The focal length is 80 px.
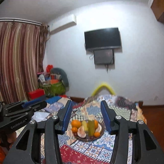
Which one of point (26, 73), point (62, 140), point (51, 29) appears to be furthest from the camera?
point (51, 29)

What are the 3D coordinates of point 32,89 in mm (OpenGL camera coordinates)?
(-1259, -190, -1674)

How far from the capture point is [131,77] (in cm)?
129.9

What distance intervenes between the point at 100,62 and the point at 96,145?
1.375 meters

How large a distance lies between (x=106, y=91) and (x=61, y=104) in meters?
0.972

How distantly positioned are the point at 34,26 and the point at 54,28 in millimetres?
684

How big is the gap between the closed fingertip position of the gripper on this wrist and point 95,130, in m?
0.365

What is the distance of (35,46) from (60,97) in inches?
63.60

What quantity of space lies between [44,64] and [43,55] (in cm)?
28.2

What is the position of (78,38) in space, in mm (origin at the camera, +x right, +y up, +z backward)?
(-98, 989, -1599)

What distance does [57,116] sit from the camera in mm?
78

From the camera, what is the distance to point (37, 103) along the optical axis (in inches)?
6.02

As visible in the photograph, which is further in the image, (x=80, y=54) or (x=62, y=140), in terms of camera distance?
(x=80, y=54)

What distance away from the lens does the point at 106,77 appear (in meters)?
1.529

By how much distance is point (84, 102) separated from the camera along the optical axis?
85.2 centimetres

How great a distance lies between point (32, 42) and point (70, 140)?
89.07 inches

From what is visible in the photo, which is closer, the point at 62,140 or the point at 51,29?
the point at 62,140

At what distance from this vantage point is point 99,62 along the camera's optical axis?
4.795 feet

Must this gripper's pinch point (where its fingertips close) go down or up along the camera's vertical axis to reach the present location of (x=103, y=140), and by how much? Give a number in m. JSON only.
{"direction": "down", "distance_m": 0.268}

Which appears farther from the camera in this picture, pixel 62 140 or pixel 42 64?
pixel 42 64

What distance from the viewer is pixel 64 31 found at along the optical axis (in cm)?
170.7

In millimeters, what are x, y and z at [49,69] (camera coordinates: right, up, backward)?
(-921, 352, -2064)

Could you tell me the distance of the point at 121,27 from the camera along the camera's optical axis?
113.3cm

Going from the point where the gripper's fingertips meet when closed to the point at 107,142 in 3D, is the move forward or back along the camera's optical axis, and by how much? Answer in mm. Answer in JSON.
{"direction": "forward", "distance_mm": 163}

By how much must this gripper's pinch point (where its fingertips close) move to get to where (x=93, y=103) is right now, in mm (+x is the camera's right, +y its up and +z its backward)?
(104, -169, -585)

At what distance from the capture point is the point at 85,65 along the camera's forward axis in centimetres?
166.9

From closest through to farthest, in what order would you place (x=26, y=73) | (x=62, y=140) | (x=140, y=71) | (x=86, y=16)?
(x=62, y=140), (x=140, y=71), (x=86, y=16), (x=26, y=73)
